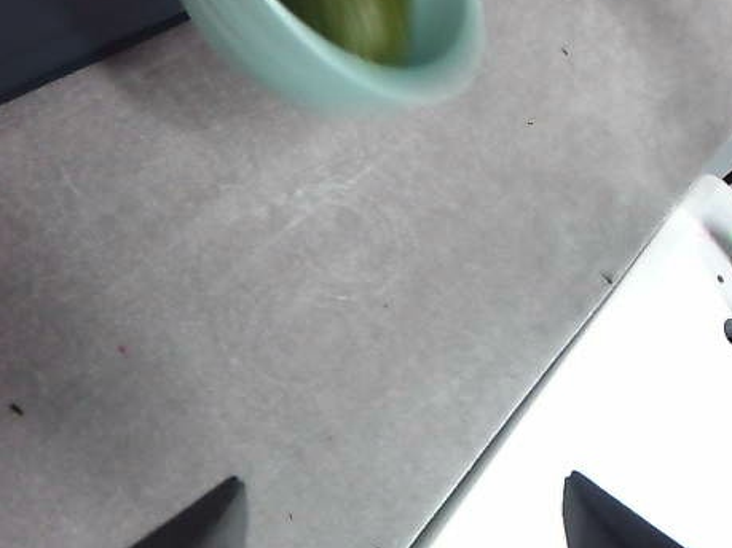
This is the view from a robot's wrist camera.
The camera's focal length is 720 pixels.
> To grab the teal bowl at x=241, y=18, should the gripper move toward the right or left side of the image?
left
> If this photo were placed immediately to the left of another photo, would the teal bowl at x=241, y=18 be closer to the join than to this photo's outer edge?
no
